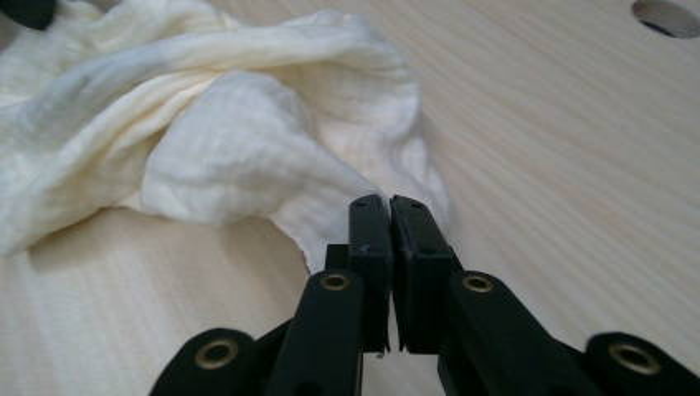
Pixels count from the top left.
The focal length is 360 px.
Comparing the surface at (271, 243) and the surface at (357, 202), the smaller distance from the camera belongs to the surface at (357, 202).
The extra depth of the surface at (238, 141) over the surface at (383, 221) is 2.2 centimetres.
Looking at the surface at (619, 58) and the surface at (289, 254), the one further back is the surface at (619, 58).
The vector from the surface at (357, 202) to the surface at (238, 141) has a length of 4.4 centimetres.
